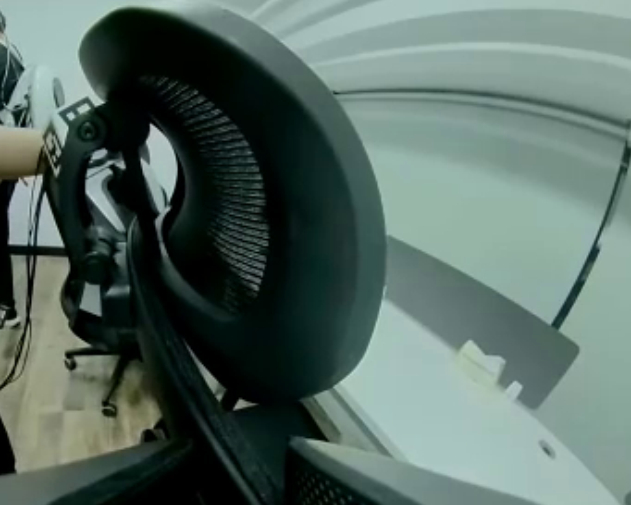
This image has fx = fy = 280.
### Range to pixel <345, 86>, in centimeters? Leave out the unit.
176.9

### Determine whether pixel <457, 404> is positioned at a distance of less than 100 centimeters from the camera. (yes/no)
yes

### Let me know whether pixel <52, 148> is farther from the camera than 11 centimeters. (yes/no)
yes

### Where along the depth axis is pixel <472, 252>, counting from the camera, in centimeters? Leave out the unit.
118.8

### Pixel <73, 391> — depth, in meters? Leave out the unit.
0.851

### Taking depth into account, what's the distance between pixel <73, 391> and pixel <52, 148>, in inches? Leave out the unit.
48.2

